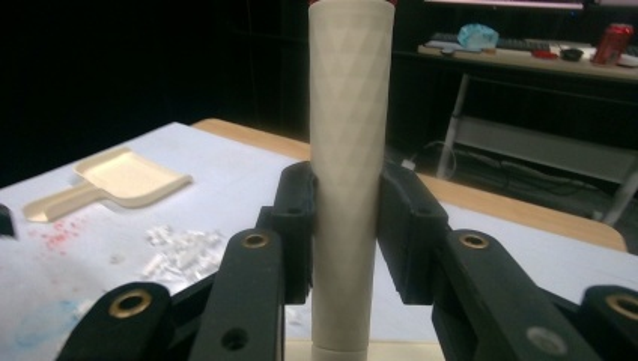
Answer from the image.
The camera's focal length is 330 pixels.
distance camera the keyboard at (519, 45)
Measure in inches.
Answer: 48.1 inches
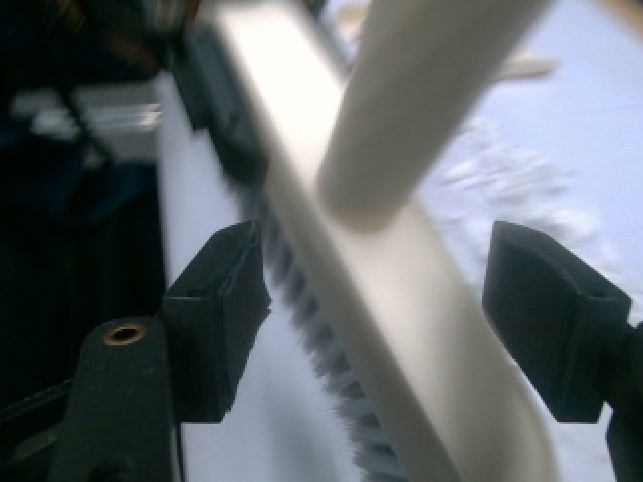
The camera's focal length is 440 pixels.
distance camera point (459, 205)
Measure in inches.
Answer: 11.4 inches
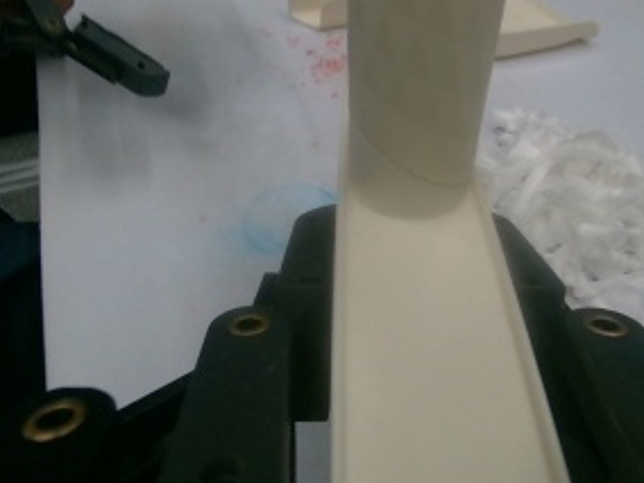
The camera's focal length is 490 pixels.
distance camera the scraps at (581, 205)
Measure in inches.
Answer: 8.4 inches
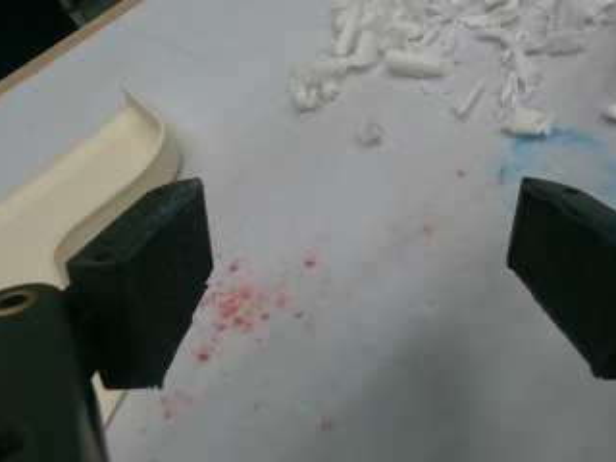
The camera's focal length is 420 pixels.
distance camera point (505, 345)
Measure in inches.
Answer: 4.8 inches
